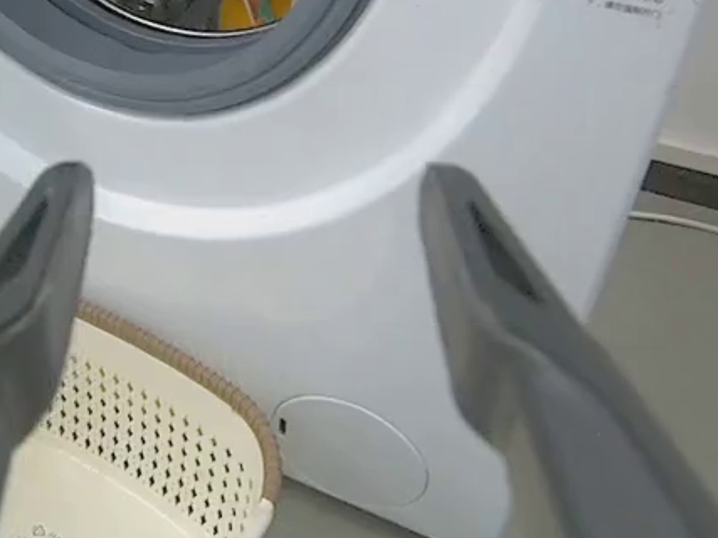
Query: From the viewpoint of this shot, is point (342, 321) under 40 inches away? Answer yes or no.
Result: Yes.
Query: Report the depth difference of point (31, 488) with respect to point (352, 239). [inches]
Result: 6.5
Query: What's the depth to point (14, 316) (inches)?
Result: 3.2
Query: Kindly provide the distance between point (14, 316) and point (342, 321). [inches]
Result: 17.3
Query: Distance of point (374, 303) from the lens (inches)?
Result: 19.7
